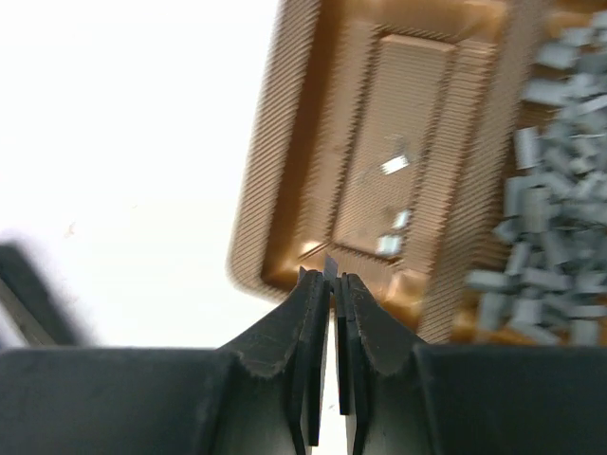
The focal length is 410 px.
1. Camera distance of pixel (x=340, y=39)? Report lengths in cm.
Maybe 24.8 centimeters.
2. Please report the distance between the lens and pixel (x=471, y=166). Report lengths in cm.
Roughly 19.5 centimeters.
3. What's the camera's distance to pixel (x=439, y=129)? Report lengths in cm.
Somewhere near 23.8 centimeters.
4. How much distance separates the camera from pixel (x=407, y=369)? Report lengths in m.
Approximately 0.040 meters.
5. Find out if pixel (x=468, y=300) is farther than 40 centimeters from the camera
Nope.
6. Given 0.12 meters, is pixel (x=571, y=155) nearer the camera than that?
Nope.
